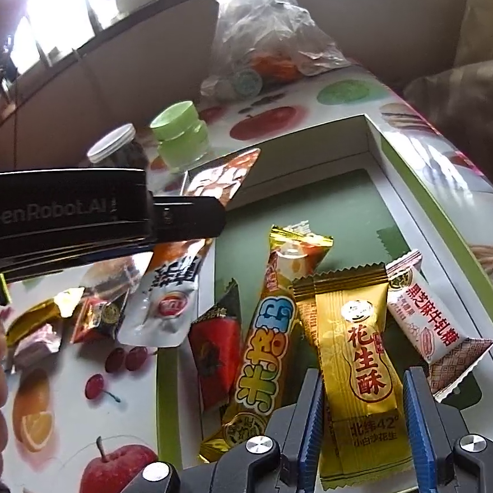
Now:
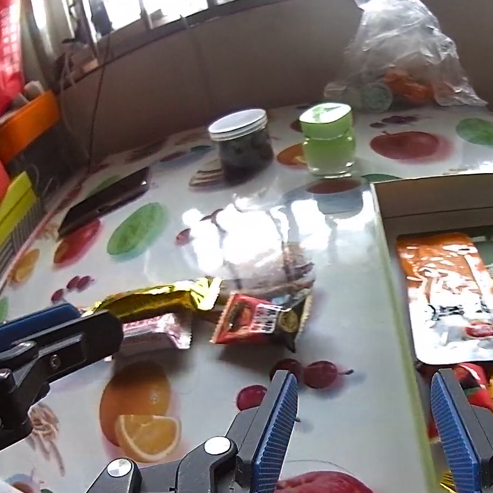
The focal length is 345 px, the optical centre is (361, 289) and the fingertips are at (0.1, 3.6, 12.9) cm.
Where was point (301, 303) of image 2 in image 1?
[122, 296]
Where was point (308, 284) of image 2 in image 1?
[141, 278]
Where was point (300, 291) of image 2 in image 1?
[135, 285]
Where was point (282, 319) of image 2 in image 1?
[104, 312]
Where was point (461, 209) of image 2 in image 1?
[292, 172]
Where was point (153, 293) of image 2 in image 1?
[36, 309]
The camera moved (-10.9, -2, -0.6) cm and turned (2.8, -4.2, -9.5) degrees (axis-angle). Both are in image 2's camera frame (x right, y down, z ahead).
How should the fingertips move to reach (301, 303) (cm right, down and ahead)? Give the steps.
Match in image 1: (122, 296)
Lens distortion: too large to triangulate
Depth ≈ 20.9 cm
Right of the camera = (x - centre x) · depth / focal length = (301 - 361) · 20.9 / 345 = -3.6 cm
Down from the camera = (y - centre y) · depth / focal length = (303 - 289) · 20.9 / 345 = 0.8 cm
From the fingertips = (right, down, depth) - fingertips = (-3.6, 0.8, 20.9) - (0.1, 3.6, 12.9) = (-3.7, -2.8, 8.0) cm
Would closing now pinch that exact spot? no
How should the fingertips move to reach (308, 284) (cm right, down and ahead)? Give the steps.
Match in image 1: (141, 278)
Lens distortion: too large to triangulate
Depth ≈ 24.2 cm
Right of the camera = (x - centre x) · depth / focal length = (308 - 361) · 24.2 / 345 = -3.7 cm
Down from the camera = (y - centre y) · depth / focal length = (284 - 289) · 24.2 / 345 = -0.4 cm
From the fingertips = (right, down, depth) - fingertips = (-3.7, -0.4, 24.2) - (0.1, 3.6, 12.9) = (-3.8, -4.0, 11.3) cm
Would closing now pinch that exact spot? no
